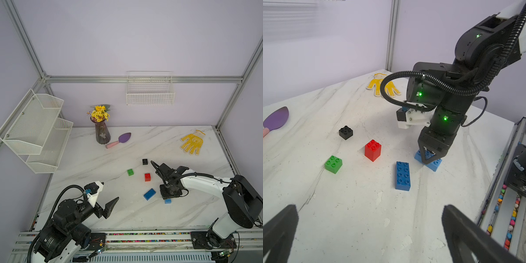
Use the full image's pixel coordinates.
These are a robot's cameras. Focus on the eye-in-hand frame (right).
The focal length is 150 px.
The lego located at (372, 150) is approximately 5cm in width.
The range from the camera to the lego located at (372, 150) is 39cm.
